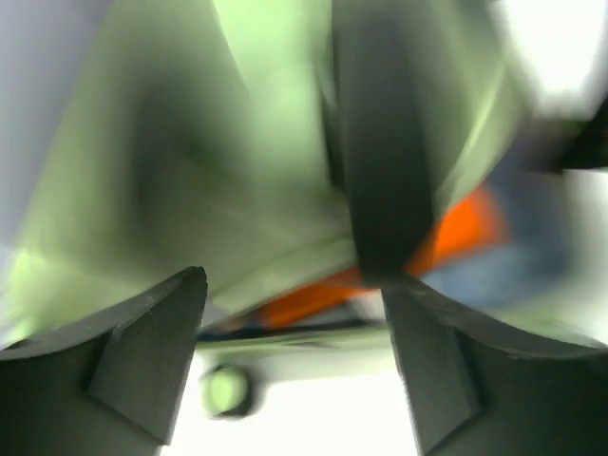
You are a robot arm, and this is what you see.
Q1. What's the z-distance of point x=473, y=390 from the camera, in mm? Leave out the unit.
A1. 69

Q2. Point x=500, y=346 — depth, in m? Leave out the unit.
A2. 0.070

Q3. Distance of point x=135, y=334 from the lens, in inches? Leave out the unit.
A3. 3.6

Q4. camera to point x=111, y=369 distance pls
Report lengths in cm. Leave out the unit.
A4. 8.1

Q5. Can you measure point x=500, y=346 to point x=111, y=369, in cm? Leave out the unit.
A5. 8.1

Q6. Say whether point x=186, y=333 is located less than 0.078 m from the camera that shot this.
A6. No.

